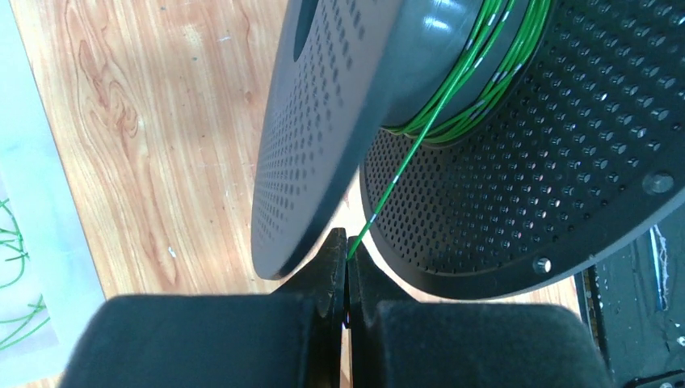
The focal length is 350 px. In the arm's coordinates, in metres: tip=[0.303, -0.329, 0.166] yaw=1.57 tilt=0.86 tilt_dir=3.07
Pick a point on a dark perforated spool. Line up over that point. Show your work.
Dark perforated spool: at (524, 198)
Spot straight below the gripper: (334, 214)
Offset right in the picture ≈ 0.046 m
Offset up in the picture ≈ 0.020 m
Picture right, in the arm's axes = (cos(yaw), sin(yaw)) = (cos(1.57), sin(1.57)) = (0.001, 1.000)
Picture up, in the arm's axes = (-sin(yaw), cos(yaw)) = (-1.000, 0.001)
Move = offset right × picture right + offset up × picture up = 0.046 × (0.001, 1.000) + 0.020 × (-1.000, 0.001) = (-0.020, 0.046) m
New position = tip + move = (0.303, -0.329) + (-0.020, 0.046) = (0.283, -0.283) m
Distance to move = √((-0.020)² + 0.046²) = 0.050 m
Lined up before moving (within 0.02 m)? 0.050 ≥ 0.02, so no
